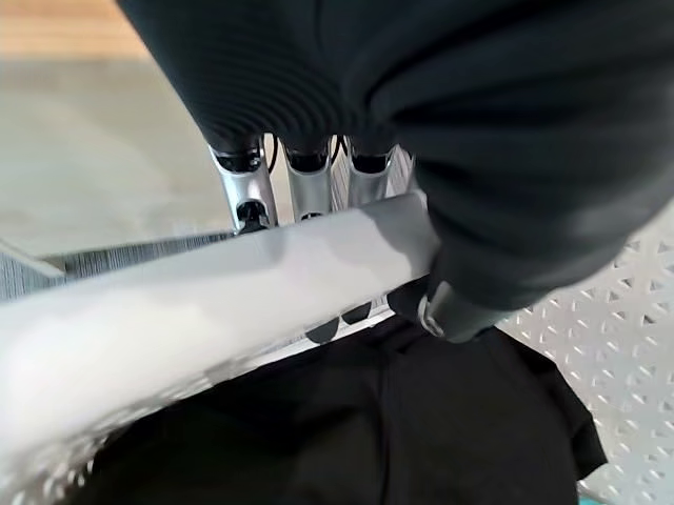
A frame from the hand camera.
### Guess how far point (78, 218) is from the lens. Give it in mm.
393

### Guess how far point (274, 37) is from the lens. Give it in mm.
49

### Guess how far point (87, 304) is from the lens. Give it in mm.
63

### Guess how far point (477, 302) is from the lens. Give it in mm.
82

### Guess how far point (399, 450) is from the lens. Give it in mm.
145

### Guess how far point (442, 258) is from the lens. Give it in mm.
81

